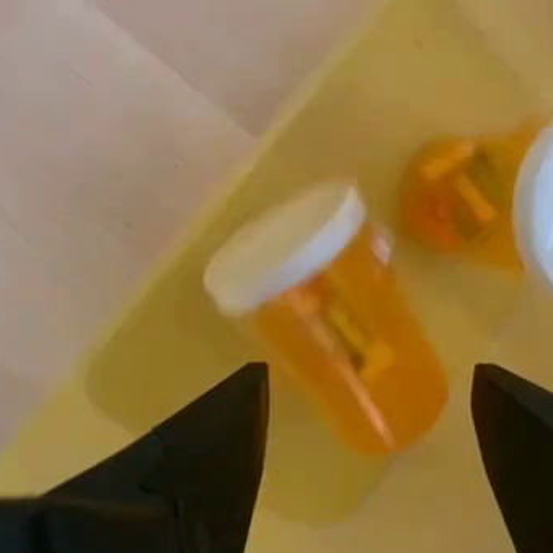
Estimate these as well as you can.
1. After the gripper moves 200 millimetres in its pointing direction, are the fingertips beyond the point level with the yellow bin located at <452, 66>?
Yep
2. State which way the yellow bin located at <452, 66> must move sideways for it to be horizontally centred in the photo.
Left
